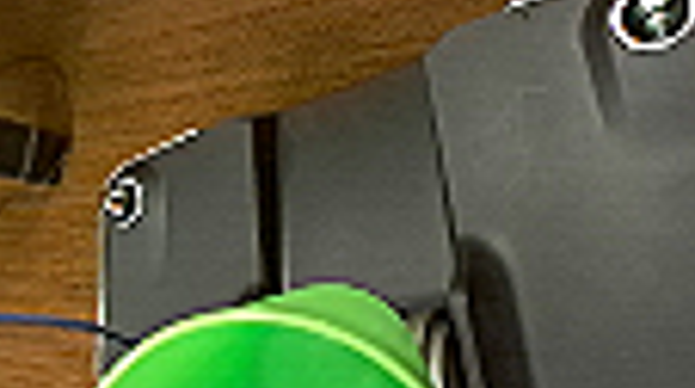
Question: What depth would a depth sensor at the camera report for the spot at pixel (x=452, y=157) (m)?
Answer: about 0.451 metres

Question: What depth would a depth sensor at the camera report for the spot at pixel (x=64, y=3) (m)?
Answer: about 0.997 metres

Question: What depth would a depth sensor at the camera report for the spot at pixel (x=636, y=40) (m)?
Answer: about 0.400 metres

Question: What depth would a depth sensor at the camera report for the spot at pixel (x=322, y=267) (m)?
Answer: about 0.538 metres

Question: What depth would a depth sensor at the camera report for the spot at pixel (x=433, y=194) (m)?
Answer: about 0.488 metres

Question: What depth would a depth sensor at the camera report for the spot at pixel (x=33, y=27) (m)?
Answer: about 1.015 metres

Question: Quick one: depth of the spot at pixel (x=605, y=120) (m)?
Answer: about 0.404 metres

